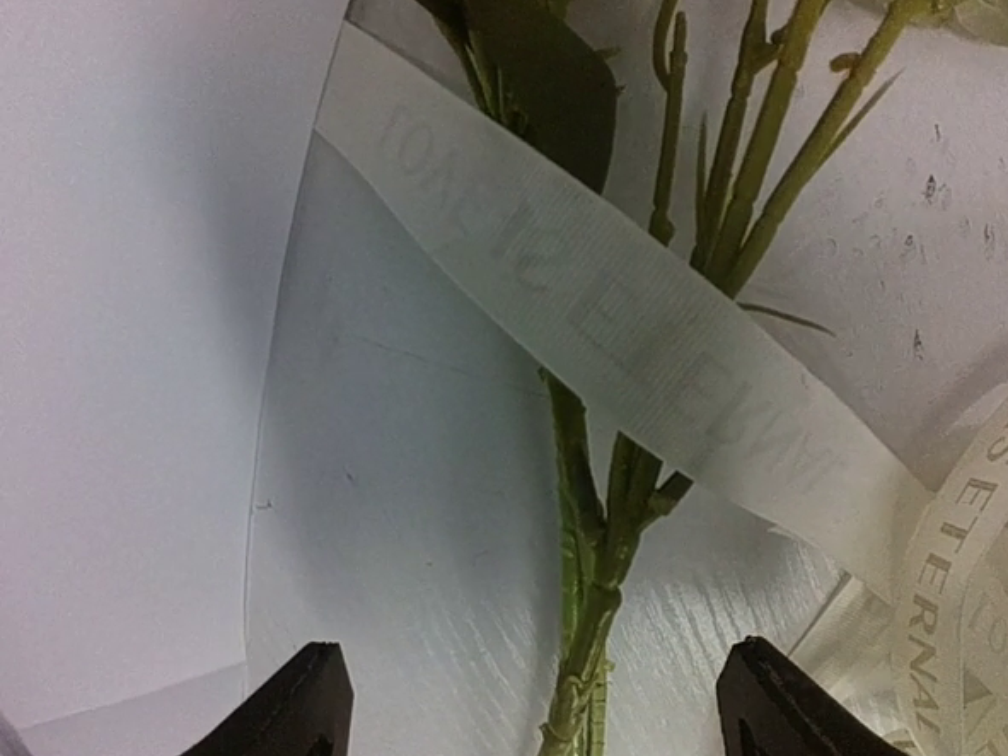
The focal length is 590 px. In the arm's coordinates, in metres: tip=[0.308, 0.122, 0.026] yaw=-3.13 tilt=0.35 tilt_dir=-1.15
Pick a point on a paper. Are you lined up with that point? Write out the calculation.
Paper: at (120, 313)
Going straight down, the gripper lands at: (549, 657)
Gap right in the image ≈ -0.119 m
Gap up in the image ≈ 0.063 m
Image right, in the arm's axes = (cos(yaw), sin(yaw)) = (cos(-3.13), sin(-3.13)) = (-1.000, -0.012)
Image up, in the arm's axes = (-sin(yaw), cos(yaw)) = (0.012, -1.000)
Move = gap right * image right + gap up * image up = -0.119 * (-1.000, -0.012) + 0.063 * (0.012, -1.000) = (0.120, -0.062) m
New position = tip + move = (0.308, 0.122) + (0.120, -0.062) = (0.428, 0.060) m
Distance to move = sqrt(0.120^2 + (-0.062)^2) = 0.135 m
Lined up (within 0.02 m)? 0.135 >= 0.02, so no
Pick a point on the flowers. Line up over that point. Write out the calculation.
Flowers: at (589, 550)
Going straight down, the gripper lands at: (549, 657)
Gap right in the image ≈ 0.007 m
Gap up in the image ≈ 0.023 m
Image right, in the arm's axes = (cos(yaw), sin(yaw)) = (cos(-3.13), sin(-3.13)) = (-1.000, -0.012)
Image up, in the arm's axes = (-sin(yaw), cos(yaw)) = (0.012, -1.000)
Move = gap right * image right + gap up * image up = 0.007 * (-1.000, -0.012) + 0.023 * (0.012, -1.000) = (-0.007, -0.023) m
New position = tip + move = (0.308, 0.122) + (-0.007, -0.023) = (0.301, 0.099) m
Distance to move = sqrt((-0.007)^2 + (-0.023)^2) = 0.024 m
Already lined up (within 0.02 m)? 0.024 >= 0.02, so no
